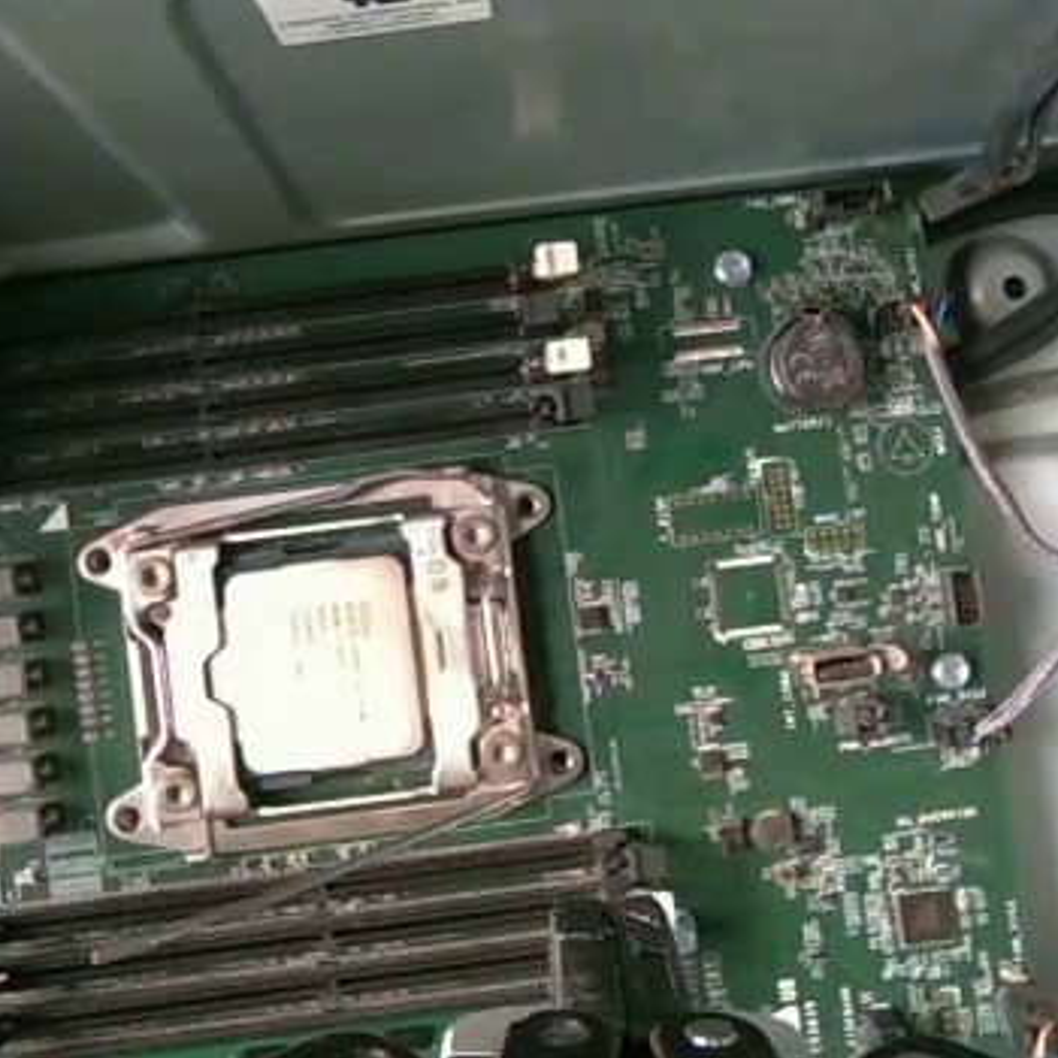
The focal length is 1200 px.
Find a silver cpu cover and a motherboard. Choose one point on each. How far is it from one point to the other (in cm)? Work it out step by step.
Silver cpu cover: pixel (324, 636), depth ≈ 25.3 cm
Motherboard: pixel (116, 681), depth ≈ 26.0 cm
Gap across the image ≈ 4.8 cm
Depth gap = 26.0 - 25.3 = 0.7 cm
Straight-line distance = √(gap across the image² + depth gap²) = √(4.8² + 0.7²) = 4.9 cm
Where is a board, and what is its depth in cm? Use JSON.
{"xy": [742, 539], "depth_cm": 26.4}
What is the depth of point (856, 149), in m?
0.255
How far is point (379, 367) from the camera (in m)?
0.263
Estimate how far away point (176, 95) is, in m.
0.182
